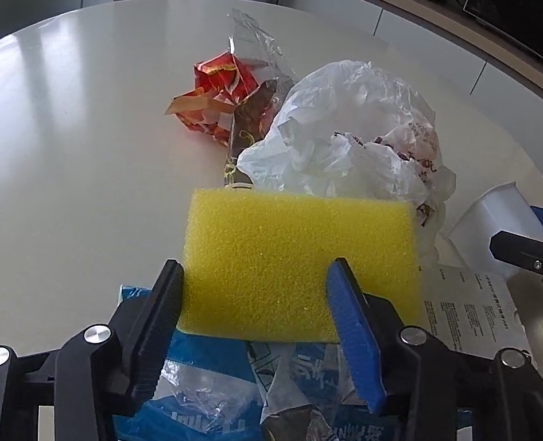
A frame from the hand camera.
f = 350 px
Which is nearer to the camera, would you say: the surface at (x=191, y=239) or the surface at (x=154, y=268)? Return JSON. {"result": "surface at (x=191, y=239)"}
Looking at this photo, what's the depth of the surface at (x=327, y=424) in inches? Return JSON. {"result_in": 4.4}
Could you estimate how far the surface at (x=447, y=101) is from the camera in inches? Return JSON. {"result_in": 17.1}
Please tell me whether the surface at (x=194, y=22) or the surface at (x=336, y=262) is farther from the camera. Return JSON. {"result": "surface at (x=194, y=22)"}
How much distance lies between the surface at (x=26, y=190) and the surface at (x=327, y=424), point to point in inches? Return JSON. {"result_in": 9.1}
For this image, determine the depth of the surface at (x=26, y=190). Use inches. Return JSON. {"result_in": 8.0}
Kindly provide the distance between the surface at (x=194, y=22) and the surface at (x=447, y=101). Use inches. Return JSON. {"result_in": 15.0}
